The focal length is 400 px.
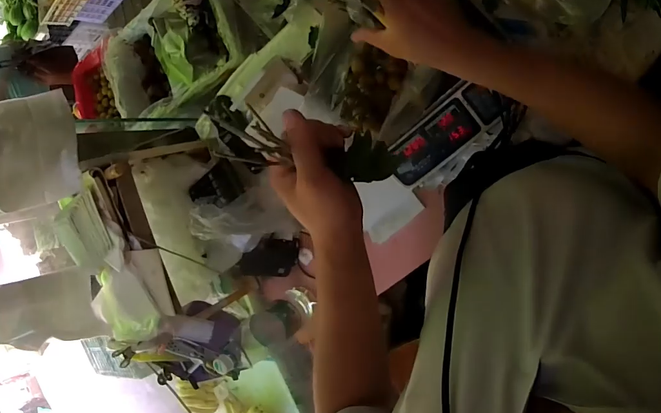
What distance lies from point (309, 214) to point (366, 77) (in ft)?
1.092

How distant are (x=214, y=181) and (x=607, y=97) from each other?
80.6 cm

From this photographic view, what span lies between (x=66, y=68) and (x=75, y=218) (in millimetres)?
1136

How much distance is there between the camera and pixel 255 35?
1.034m

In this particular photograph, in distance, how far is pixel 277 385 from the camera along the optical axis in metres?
1.329

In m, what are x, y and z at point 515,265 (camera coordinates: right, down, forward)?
(0.160, 0.052, 0.312)

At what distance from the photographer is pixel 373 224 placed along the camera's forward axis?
0.842m

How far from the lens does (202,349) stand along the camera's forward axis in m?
0.829

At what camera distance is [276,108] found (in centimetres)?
70.3

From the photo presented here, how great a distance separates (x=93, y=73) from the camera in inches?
50.18

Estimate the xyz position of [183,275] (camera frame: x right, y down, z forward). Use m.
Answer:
(-0.348, 0.168, 0.892)

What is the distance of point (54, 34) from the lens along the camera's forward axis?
232.5 centimetres

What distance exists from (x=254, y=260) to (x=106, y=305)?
1.234ft

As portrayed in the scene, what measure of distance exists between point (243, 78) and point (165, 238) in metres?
0.418

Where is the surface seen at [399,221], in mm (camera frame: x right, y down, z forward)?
(143, 31, 813)

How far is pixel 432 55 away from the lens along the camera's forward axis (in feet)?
1.439

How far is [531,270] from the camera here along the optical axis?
29.7 centimetres
